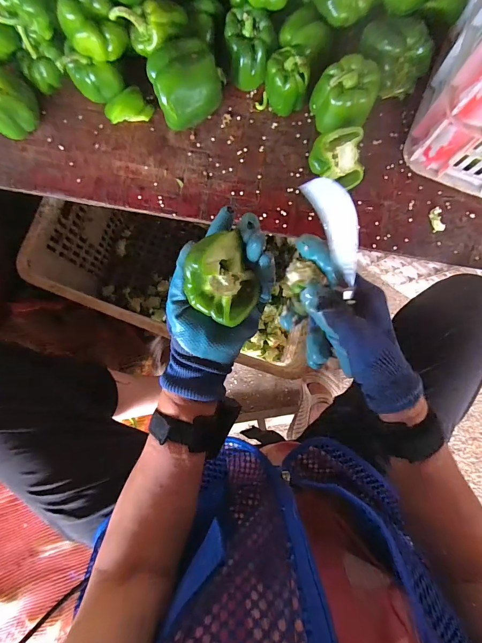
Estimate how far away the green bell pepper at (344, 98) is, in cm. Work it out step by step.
Edge pixels: (346, 55), (346, 127)
Real span: about 9.9 cm
Span in the image = 127 - 55 = 72 px
Focal length: about 330 px
Distance = focal length * real span / span in the image = 330 * 9.9 / 72 = 45.4 cm
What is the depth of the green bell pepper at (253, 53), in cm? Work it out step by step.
Edge pixels: (243, 4), (257, 89)
Real span: about 12.2 cm
Span in the image = sqrt((257 - 243)^2 + (89 - 4)^2) = 86 px
Distance = focal length * real span / span in the image = 330 * 12.2 / 86 = 46.8 cm
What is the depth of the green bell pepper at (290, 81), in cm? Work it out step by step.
Edge pixels: (291, 47), (282, 116)
Real span: about 9.8 cm
Span in the image = sqrt((291 - 282)^2 + (116 - 47)^2) = 70 px
Distance = focal length * real span / span in the image = 330 * 9.8 / 70 = 46.2 cm
